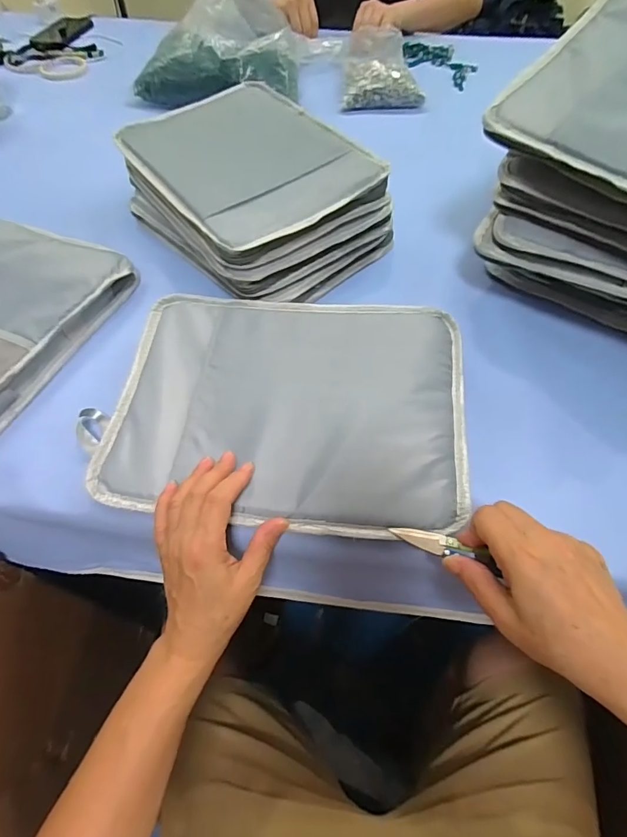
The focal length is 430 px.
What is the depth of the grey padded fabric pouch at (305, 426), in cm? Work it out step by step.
Endpoints: (87, 464), (468, 484)
Real size ≈ 35.3 cm
Size in pixels = √((468 - 87)² + (484 - 464)²) = 382 px
Distance = focal length × real size / size in pixels = 430 × 35.3 / 382 = 39.7 cm
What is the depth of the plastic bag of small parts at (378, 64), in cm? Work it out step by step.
Endpoints: (382, 28), (382, 109)
Real size ≈ 15.8 cm
Size in pixels = 109 - 28 = 81 px
Distance = focal length × real size / size in pixels = 430 × 15.8 / 81 = 83.9 cm
